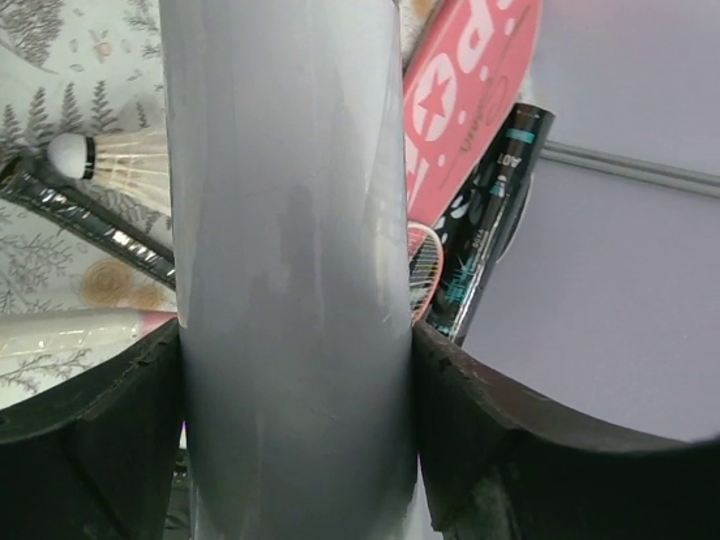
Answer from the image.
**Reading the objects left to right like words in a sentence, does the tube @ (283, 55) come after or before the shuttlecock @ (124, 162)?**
after

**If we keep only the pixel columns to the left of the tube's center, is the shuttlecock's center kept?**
yes

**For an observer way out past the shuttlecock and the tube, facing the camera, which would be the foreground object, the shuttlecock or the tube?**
the shuttlecock

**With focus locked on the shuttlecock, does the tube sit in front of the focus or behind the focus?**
in front of the focus

